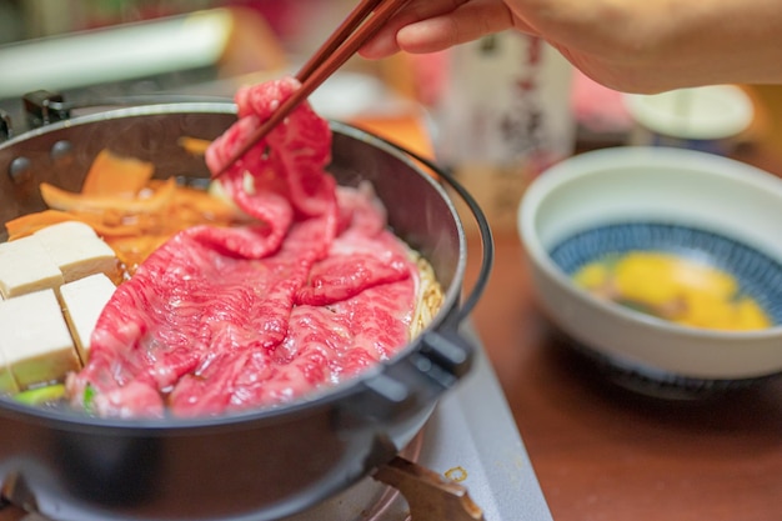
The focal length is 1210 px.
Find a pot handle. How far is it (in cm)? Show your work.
Position in the image: (431, 344)
Endpoints: (399, 416), (474, 199)
Span in pixels = √((474 − 399)² + (416 − 199)²) = 230 px
Real span ≈ 9.2 cm
Depth = focal length × real span / span in pixels = 1210 × 9.2 / 230 = 48.4 cm
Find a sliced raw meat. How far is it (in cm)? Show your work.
Position in the image: (257, 286)
Endpoints: (98, 414), (365, 186)
Span in pixels = √((365 − 98)² + (414 − 186)²) = 351 px
Real span ≈ 17.1 cm
Depth = focal length × real span / span in pixels = 1210 × 17.1 / 351 = 58.9 cm
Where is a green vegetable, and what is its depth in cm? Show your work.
Position in the image: (41, 395)
Endpoints: (14, 399), (64, 390)
Span in pixels = √((64 − 14)² + (399 − 390)²) = 51 px
Real span ≈ 2.2 cm
Depth = focal length × real span / span in pixels = 1210 × 2.2 / 51 = 52.2 cm
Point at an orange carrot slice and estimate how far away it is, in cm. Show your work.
Position in the image: (116, 175)
Endpoints: (84, 180), (154, 170)
Span in pixels = √((154 − 84)² + (180 − 170)²) = 71 px
Real span ≈ 3.9 cm
Depth = focal length × real span / span in pixels = 1210 × 3.9 / 71 = 66.5 cm
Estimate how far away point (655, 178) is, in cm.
81.6
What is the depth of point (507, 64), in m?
0.796
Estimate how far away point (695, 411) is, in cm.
67.8
